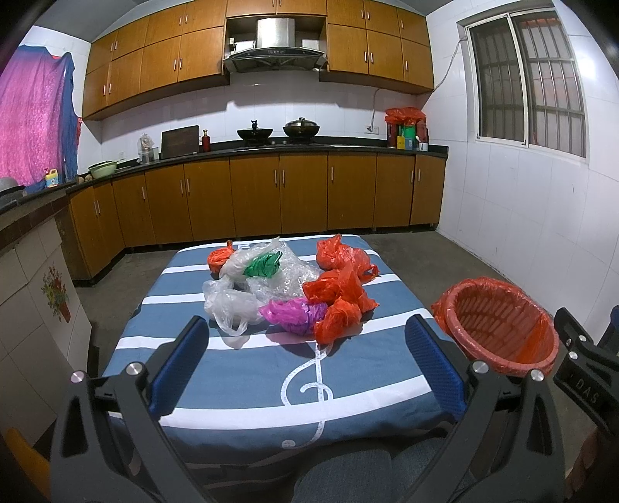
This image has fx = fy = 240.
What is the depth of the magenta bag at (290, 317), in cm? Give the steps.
Actual span ≈ 5.3 cm
Endpoints: (287, 331), (296, 297)
Span in pixels = √((296 - 287)² + (331 - 297)²) = 35 px
Distance = focal length × actual span / span in pixels = 240 × 5.3 / 35 = 36.3 cm
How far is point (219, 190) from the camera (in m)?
1.684
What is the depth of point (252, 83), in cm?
180.7
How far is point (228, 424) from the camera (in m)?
0.200
